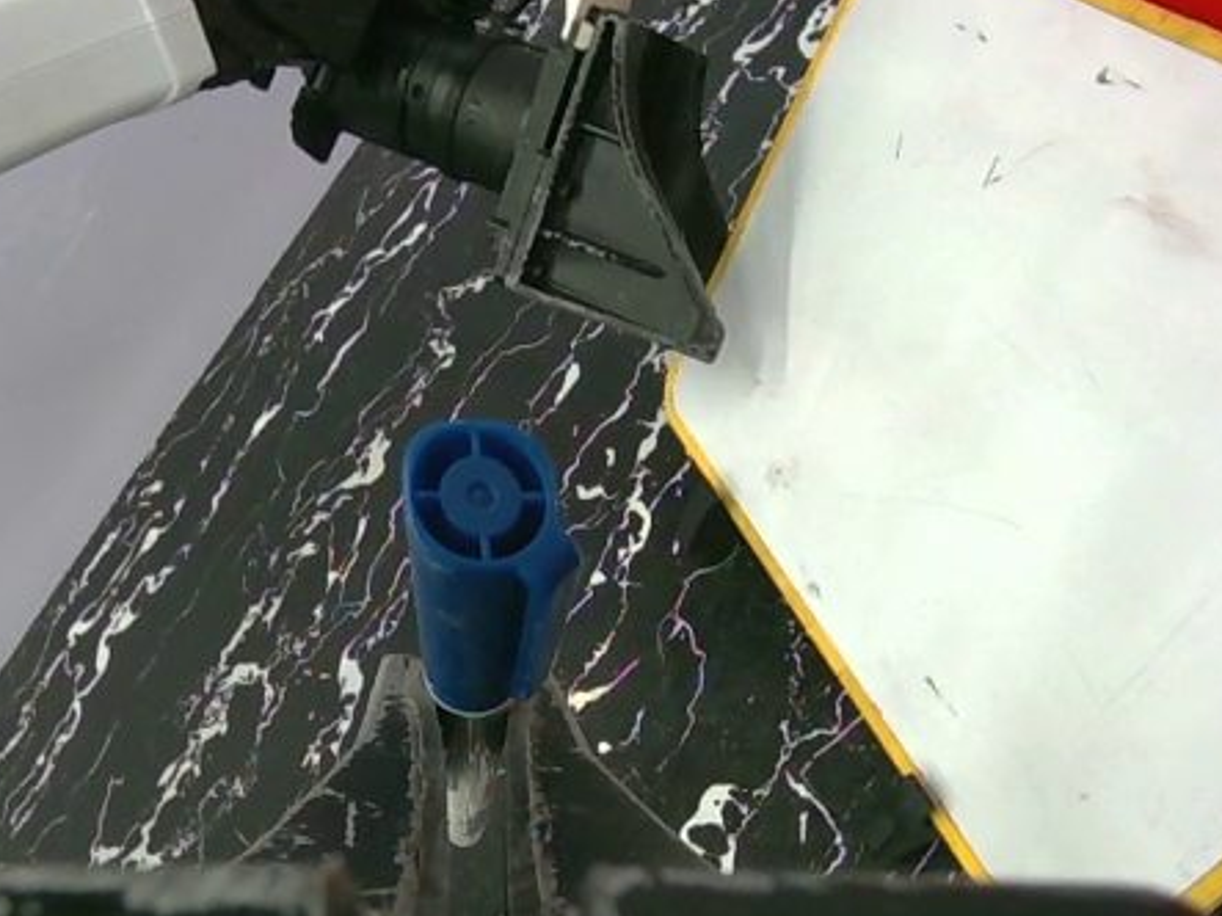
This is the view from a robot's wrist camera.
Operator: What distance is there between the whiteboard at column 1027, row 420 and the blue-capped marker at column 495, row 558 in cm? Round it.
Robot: 27
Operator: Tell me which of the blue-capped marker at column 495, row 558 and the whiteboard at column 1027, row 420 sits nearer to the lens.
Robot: blue-capped marker
